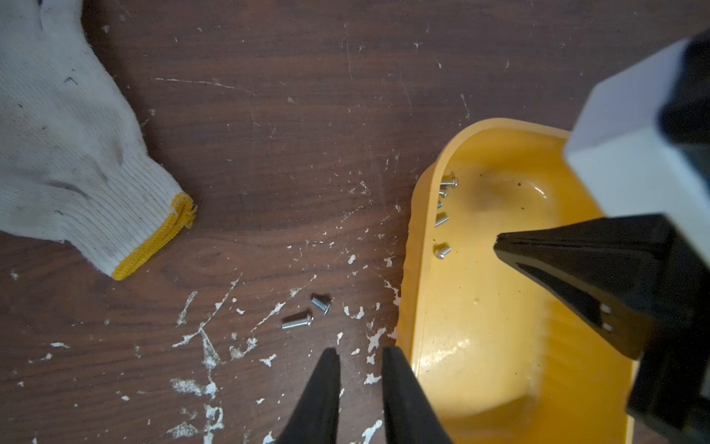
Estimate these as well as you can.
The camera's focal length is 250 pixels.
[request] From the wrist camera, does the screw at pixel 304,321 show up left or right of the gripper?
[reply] left
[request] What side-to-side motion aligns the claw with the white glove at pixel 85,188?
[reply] left 18.3 cm
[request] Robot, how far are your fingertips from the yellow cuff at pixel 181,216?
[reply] 15.7 cm
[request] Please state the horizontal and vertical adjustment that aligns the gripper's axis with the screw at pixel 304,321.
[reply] left 4.1 cm and down 6.6 cm
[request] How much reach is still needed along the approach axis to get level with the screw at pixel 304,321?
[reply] 7.7 cm
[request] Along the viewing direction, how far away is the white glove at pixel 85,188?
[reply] 16.6 cm
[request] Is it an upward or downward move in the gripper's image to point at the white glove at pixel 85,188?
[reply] up
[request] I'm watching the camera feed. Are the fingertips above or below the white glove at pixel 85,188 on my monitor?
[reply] below
